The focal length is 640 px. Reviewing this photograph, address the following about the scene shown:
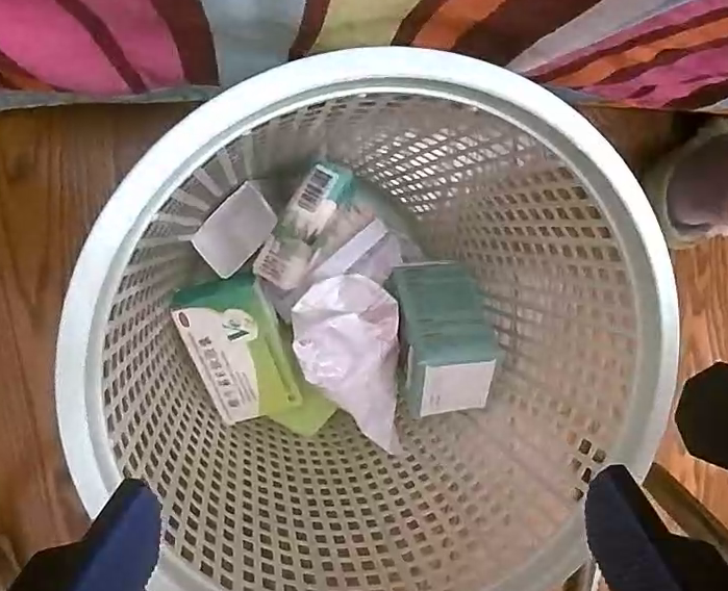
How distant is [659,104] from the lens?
342mm

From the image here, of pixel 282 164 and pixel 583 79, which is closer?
pixel 583 79

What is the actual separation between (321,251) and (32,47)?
0.187 meters

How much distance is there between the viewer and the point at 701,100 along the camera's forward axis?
1.011 feet

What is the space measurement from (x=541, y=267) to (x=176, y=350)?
0.676 ft

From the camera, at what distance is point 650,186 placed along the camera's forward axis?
48.7 cm

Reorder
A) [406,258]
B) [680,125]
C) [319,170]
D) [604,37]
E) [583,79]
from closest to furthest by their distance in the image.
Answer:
[604,37]
[583,79]
[319,170]
[406,258]
[680,125]

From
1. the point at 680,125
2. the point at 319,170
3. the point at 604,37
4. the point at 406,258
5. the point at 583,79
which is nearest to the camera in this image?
the point at 604,37

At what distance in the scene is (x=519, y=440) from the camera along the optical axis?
1.077 feet

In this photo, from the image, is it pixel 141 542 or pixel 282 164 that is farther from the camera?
pixel 282 164

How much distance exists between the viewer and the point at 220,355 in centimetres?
35.4

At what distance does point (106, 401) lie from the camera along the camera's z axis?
0.739 ft

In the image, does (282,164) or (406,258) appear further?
(406,258)

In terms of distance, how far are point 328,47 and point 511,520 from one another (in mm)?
231

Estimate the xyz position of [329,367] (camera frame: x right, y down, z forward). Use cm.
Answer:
(-1.9, 4.0, 35.2)

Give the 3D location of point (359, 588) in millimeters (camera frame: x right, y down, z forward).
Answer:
(-2, 136, 277)

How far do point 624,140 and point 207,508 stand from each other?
0.418 meters

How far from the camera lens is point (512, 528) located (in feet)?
0.955

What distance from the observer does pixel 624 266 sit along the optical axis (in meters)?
0.261

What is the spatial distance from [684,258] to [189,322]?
1.371ft

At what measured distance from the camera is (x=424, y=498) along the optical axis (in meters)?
0.339

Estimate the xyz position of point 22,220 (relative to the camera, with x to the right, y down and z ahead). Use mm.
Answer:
(-232, -54, 391)

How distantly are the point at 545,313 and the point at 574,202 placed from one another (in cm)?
8.4
